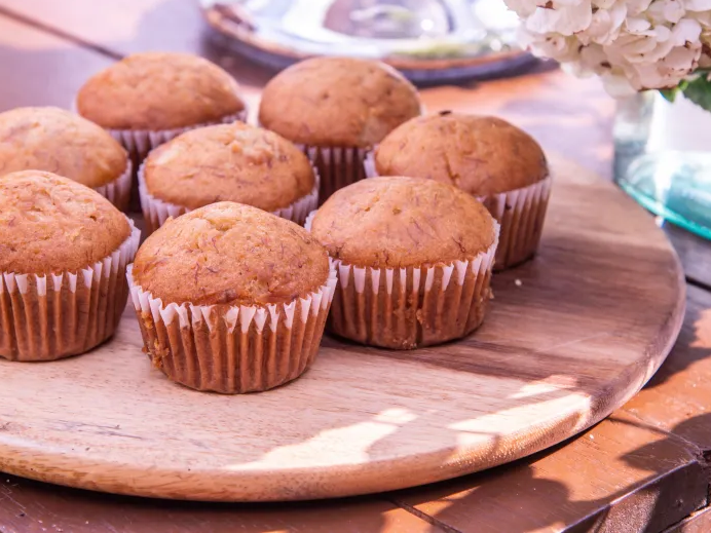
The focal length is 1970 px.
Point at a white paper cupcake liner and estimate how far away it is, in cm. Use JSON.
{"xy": [232, 340], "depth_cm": 68.4}
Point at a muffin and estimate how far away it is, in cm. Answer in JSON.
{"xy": [232, 298], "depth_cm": 68.5}
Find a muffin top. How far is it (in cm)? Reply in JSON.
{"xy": [31, 226], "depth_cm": 70.7}
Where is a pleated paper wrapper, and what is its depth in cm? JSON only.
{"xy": [38, 305], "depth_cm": 70.0}
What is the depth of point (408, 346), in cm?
72.1
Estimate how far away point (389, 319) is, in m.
0.716
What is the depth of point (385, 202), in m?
0.727
